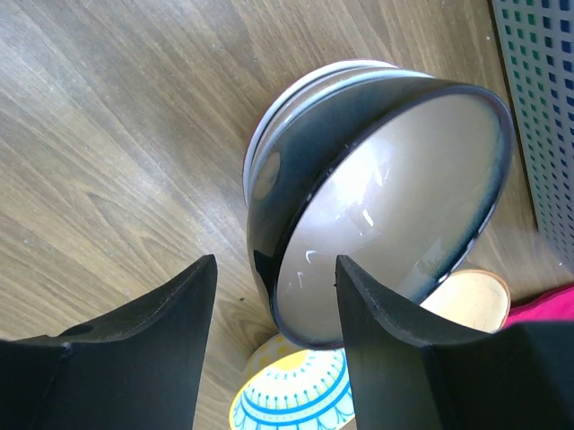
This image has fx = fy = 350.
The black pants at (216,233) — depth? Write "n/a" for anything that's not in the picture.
n/a
By what amount is the surface at (489,59) deeper than the wooden table at (108,134)? Write "n/a" for anything that's not in the picture.
Roughly 4.2 cm farther from the camera.
Check if the surface at (401,297) is closer to camera than the tilted dark bowl at (386,197). Write "n/a" for anything that's not in the picture.
yep
